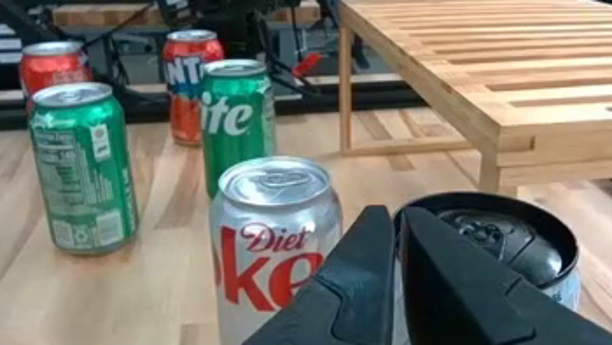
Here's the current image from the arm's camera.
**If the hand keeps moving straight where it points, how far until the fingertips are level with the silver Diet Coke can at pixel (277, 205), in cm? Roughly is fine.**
13 centimetres

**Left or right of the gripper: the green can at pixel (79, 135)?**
Left

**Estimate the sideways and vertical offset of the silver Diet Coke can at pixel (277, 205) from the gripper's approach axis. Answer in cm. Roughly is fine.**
4 centimetres to the left and 6 centimetres down

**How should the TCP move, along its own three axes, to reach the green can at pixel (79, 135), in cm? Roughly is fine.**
20 centimetres to the left, 8 centimetres down and 28 centimetres forward

